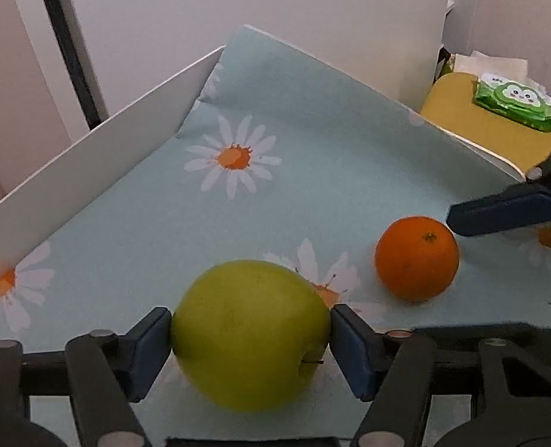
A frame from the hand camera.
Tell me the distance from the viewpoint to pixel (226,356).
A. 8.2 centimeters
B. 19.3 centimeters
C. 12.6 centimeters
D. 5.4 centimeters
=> C.
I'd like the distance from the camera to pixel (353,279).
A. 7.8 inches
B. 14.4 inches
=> A.
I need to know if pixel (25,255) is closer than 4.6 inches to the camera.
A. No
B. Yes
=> A.
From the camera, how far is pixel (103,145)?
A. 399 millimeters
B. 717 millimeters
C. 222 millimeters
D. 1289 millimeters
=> C.
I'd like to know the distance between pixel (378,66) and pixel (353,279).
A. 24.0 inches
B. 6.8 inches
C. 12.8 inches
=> A.
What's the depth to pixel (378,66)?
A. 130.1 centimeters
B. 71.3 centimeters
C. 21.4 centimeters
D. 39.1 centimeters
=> B.
